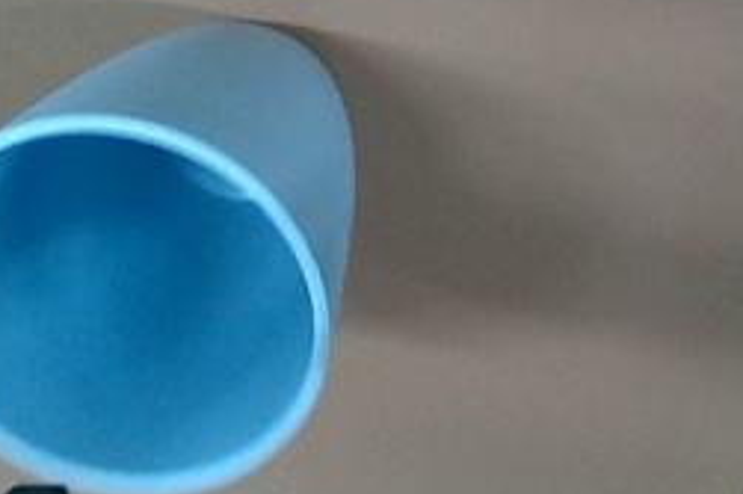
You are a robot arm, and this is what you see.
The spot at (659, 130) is 0.0 centimeters above the work surface.
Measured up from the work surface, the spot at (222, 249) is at 2.0 centimeters.
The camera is 28.4 centimeters above the work surface.
